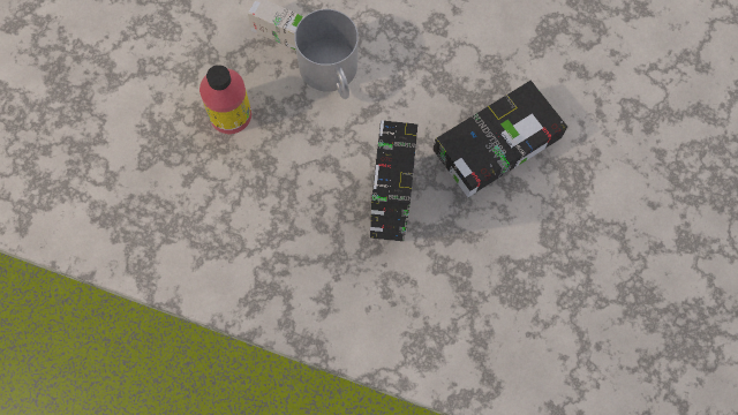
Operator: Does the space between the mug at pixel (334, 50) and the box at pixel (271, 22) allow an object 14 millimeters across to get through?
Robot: No
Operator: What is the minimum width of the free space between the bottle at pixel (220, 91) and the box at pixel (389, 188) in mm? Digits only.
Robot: 192
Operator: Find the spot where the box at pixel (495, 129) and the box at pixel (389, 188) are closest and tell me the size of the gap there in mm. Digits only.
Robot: 42
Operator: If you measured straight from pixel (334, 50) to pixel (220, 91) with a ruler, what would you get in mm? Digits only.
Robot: 211
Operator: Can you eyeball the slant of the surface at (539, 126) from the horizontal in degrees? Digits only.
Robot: 0
